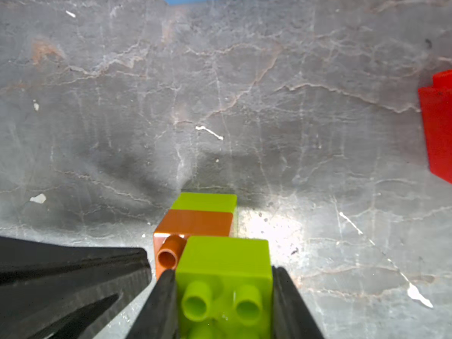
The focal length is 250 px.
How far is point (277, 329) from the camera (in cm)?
7.5
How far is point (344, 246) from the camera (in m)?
0.134
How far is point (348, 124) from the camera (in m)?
0.121
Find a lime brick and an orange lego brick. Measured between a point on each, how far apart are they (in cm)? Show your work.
Lime brick: at (191, 201), depth ≈ 12.9 cm
Orange lego brick: at (183, 223), depth ≈ 11.1 cm
Difference across the image ≈ 0.5 cm
Depth difference = 12.9 − 11.1 = 1.8 cm
Distance = √(difference across the image² + depth difference²) = √(0.5² + 1.8²) = 1.9 cm
